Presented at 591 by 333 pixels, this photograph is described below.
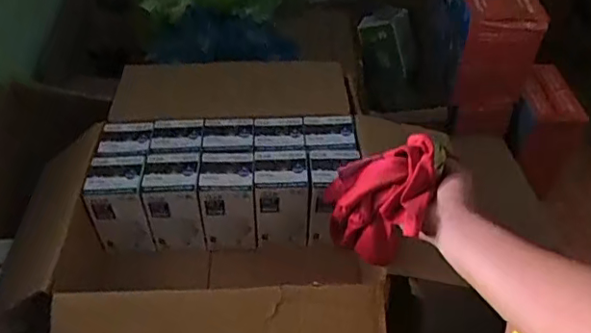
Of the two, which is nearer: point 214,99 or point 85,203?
point 85,203

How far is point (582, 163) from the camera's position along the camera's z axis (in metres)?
1.398

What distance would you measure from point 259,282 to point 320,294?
1.009ft

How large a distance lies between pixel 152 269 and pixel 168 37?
637 millimetres

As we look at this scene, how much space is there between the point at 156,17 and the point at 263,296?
0.836m

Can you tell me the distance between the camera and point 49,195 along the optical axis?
93.9 cm

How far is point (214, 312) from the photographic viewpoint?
73.5 centimetres

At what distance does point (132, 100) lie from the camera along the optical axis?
120.6 centimetres

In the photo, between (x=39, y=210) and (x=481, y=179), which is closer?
(x=39, y=210)

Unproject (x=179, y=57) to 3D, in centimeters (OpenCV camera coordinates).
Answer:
(-28.9, -27.2, 138.5)

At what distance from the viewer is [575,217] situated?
5.016 ft

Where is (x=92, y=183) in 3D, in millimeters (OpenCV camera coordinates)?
(-309, 26, 848)

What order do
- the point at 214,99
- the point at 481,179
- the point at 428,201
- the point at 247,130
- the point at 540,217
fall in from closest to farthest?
1. the point at 428,201
2. the point at 247,130
3. the point at 214,99
4. the point at 481,179
5. the point at 540,217

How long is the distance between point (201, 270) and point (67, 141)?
329 mm

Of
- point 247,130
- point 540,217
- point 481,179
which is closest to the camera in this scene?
point 247,130

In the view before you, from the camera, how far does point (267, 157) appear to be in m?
0.905

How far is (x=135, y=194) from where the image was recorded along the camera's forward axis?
2.819 feet

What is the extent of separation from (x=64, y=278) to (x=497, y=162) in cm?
97.9

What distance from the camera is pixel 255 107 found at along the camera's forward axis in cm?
122.1

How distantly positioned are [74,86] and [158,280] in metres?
0.624

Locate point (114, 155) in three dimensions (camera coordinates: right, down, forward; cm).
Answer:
(-29.9, -1.8, 91.4)

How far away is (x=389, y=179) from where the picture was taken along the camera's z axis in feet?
2.215

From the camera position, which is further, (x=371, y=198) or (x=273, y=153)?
(x=273, y=153)
